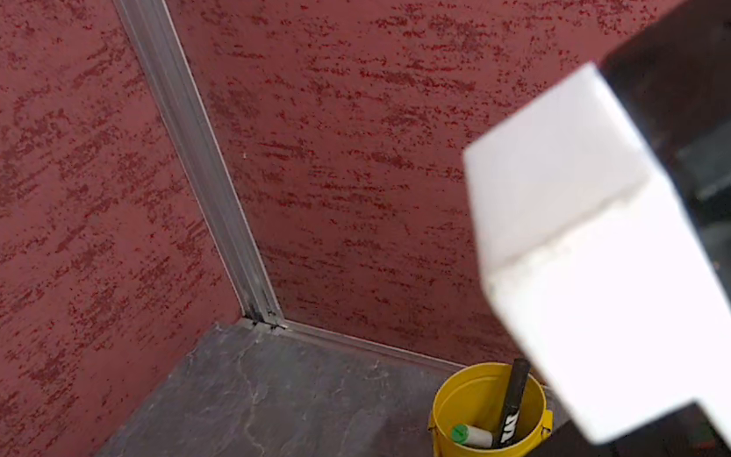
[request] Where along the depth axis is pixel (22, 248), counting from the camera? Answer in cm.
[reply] Approximately 60.2 centimeters.
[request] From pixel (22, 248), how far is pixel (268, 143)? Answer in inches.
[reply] Approximately 9.7 inches.
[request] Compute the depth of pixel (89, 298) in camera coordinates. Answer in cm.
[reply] Approximately 66.2 centimeters.
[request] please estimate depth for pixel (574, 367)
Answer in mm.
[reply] Approximately 57 millimeters.
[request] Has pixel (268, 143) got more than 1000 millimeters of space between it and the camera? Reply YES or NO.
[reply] NO.
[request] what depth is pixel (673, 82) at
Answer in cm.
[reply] Approximately 5.7 centimeters.
